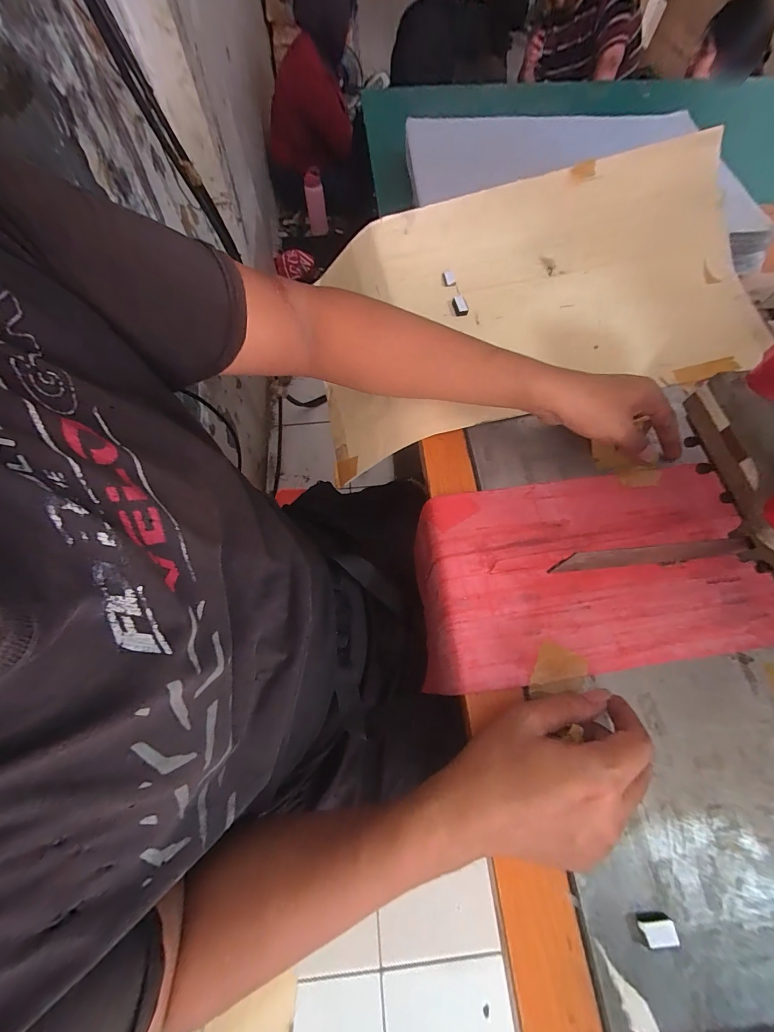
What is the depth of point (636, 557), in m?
0.296
